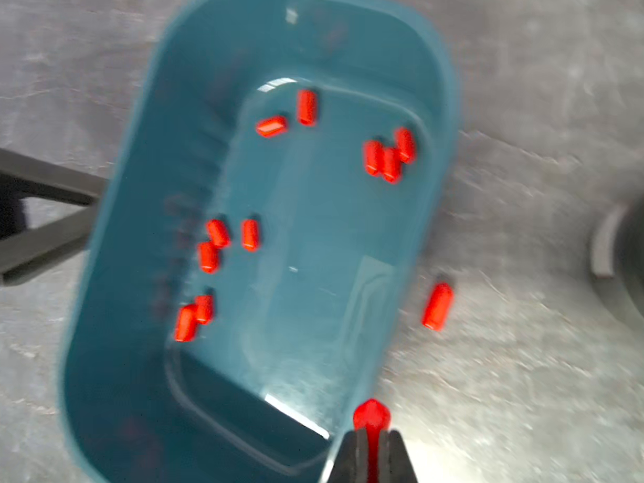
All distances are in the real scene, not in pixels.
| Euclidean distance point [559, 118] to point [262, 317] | 19.9 centimetres |
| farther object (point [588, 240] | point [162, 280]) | Point [162, 280] |
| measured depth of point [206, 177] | 24.2 centimetres |
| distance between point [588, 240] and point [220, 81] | 22.0 centimetres |
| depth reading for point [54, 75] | 34.1 centimetres |
